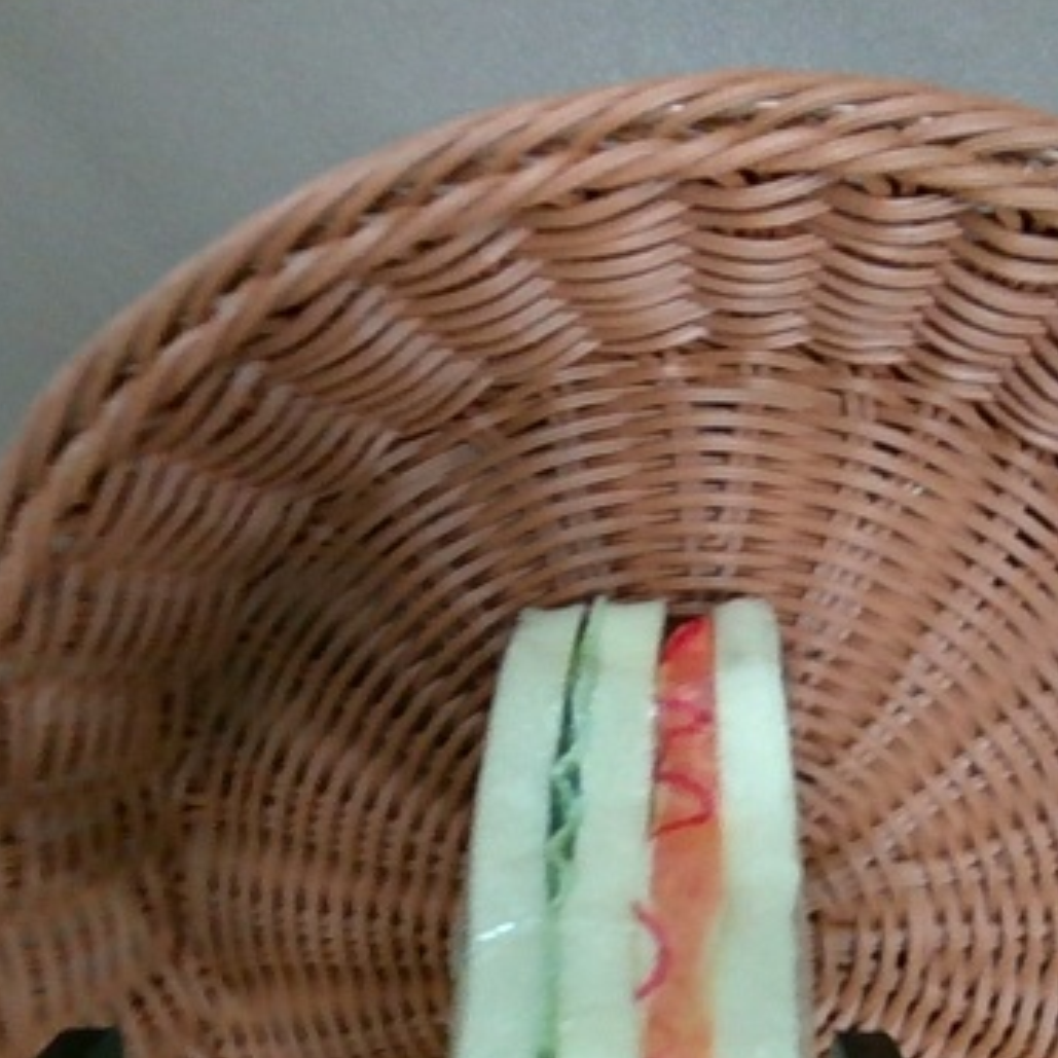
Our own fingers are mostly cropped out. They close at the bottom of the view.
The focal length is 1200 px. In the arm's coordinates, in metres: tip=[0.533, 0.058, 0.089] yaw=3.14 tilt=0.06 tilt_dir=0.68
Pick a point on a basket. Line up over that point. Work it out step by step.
Basket: pixel (198, 621)
Going straight down, the gripper lands at: (498, 999)
Error right in the picture ≈ -0.062 m
Error up in the picture ≈ 0.048 m
Picture right, in the arm's axes = (cos(yaw), sin(yaw)) = (cos(3.14), sin(3.14)) = (-1.000, 0.002)
Picture up, in the arm's axes = (-sin(yaw), cos(yaw)) = (-0.002, -1.000)
Move = error right · picture right + error up · picture up = -0.062 · (-1.000, 0.002) + 0.048 · (-0.002, -1.000) = (0.062, -0.048) m
Target = tip + move = (0.533, 0.058) + (0.062, -0.048) = (0.595, 0.010) m
Length of the move = √(0.062² + (-0.048)²) = 0.078 m
Lined up before moving (within 0.02 m)? 0.078 ≥ 0.02, so no
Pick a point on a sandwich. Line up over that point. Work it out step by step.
Sandwich: pixel (621, 1022)
Going straight down, the gripper lands at: (498, 999)
Error right in the picture ≈ 0.018 m
Error up in the picture ≈ -0.001 m
Picture right, in the arm's axes = (cos(yaw), sin(yaw)) = (cos(3.14), sin(3.14)) = (-1.000, 0.002)
Picture up, in the arm's axes = (-sin(yaw), cos(yaw)) = (-0.002, -1.000)
Move = error right · picture right + error up · picture up = 0.018 · (-1.000, 0.002) + (-0.001) · (-0.002, -1.000) = (-0.018, 0.001) m
Target = tip + move = (0.533, 0.058) + (-0.018, 0.001) = (0.515, 0.059) m
Length of the move = √((-0.018)² + 0.001²) = 0.018 m
Lined up before moving (within 0.02 m)? 0.018 < 0.02, so yes
